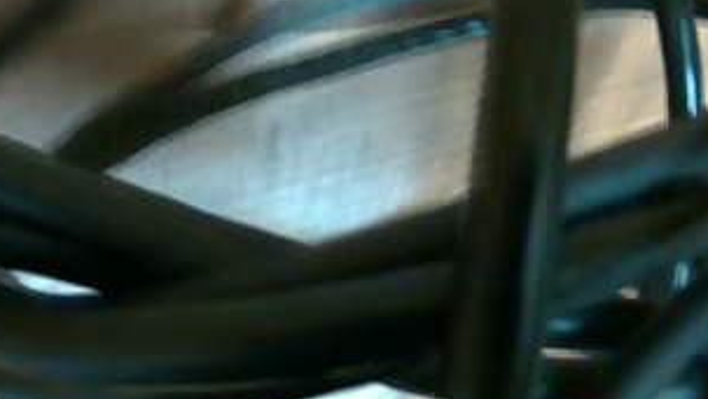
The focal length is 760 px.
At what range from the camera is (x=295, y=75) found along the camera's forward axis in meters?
0.130

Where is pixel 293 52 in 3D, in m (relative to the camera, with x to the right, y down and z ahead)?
(-0.010, -0.024, 0.128)

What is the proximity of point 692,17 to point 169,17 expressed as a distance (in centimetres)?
9.5

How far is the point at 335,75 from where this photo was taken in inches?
5.18

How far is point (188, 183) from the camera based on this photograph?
131 millimetres

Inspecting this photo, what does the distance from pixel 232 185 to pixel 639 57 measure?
82 millimetres

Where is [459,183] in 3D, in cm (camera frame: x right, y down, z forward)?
(2.0, -0.3, 14.5)

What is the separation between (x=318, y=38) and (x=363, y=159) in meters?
0.023

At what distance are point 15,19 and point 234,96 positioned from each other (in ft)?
0.110

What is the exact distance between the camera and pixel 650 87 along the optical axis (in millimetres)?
150

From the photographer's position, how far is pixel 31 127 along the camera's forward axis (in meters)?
0.121

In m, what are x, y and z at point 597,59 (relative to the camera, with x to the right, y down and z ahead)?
(0.047, -0.027, 0.145)

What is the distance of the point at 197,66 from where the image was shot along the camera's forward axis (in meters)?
0.125

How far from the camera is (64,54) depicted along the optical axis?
119 millimetres

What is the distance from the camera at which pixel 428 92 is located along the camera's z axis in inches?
5.40

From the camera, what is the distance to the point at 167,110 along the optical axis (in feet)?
0.412
